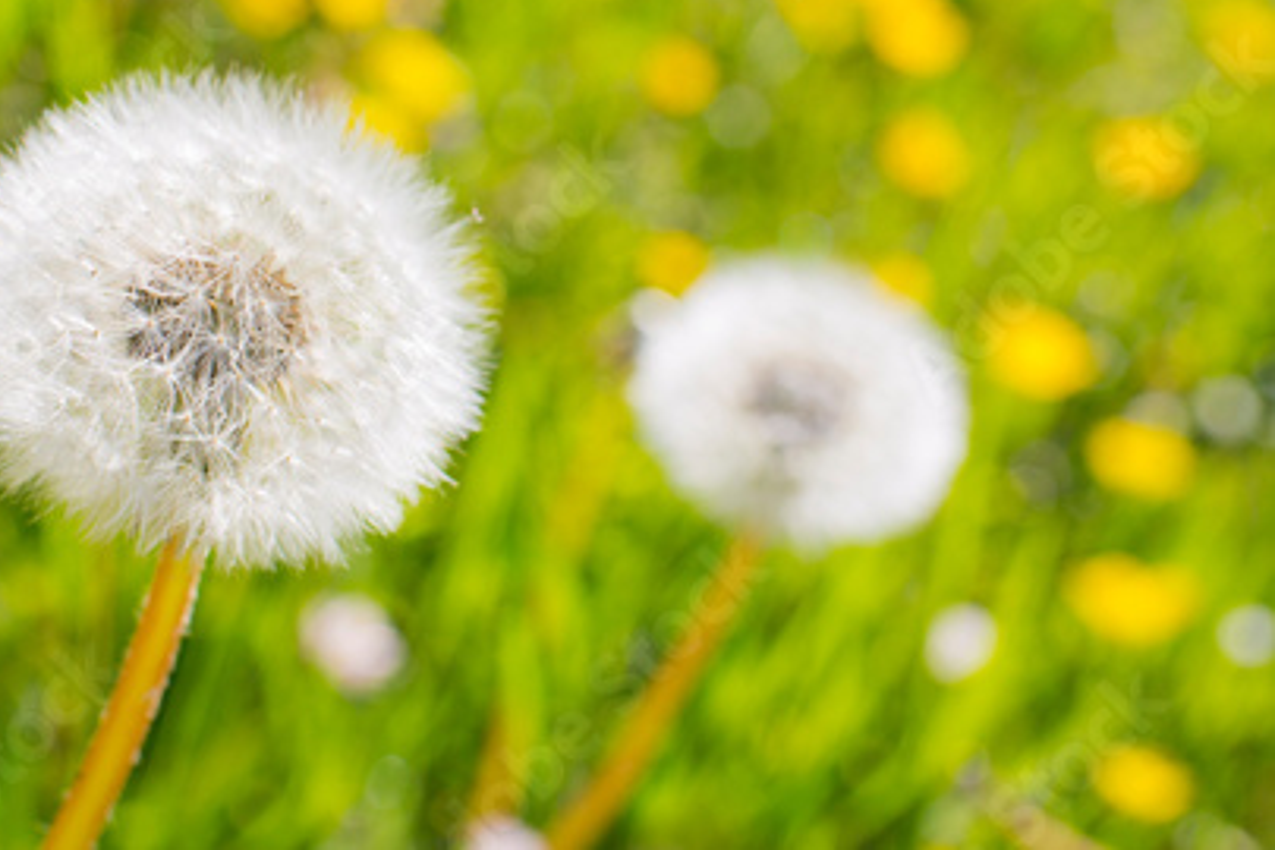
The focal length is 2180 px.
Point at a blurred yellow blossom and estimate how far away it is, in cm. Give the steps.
Location: (1131, 599)
Opposite edges: (1062, 587), (1197, 609)
Apparent span = sqrt((1197 - 1062)**2 + (609 - 587)**2) = 137 px
True span ~ 2.5 cm
Distance = focal length * true span / apparent span = 2180 * 2.5 / 137 = 39.8 cm
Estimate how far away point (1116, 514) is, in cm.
43.2
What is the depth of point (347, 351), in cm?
26.4
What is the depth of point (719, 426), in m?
0.343
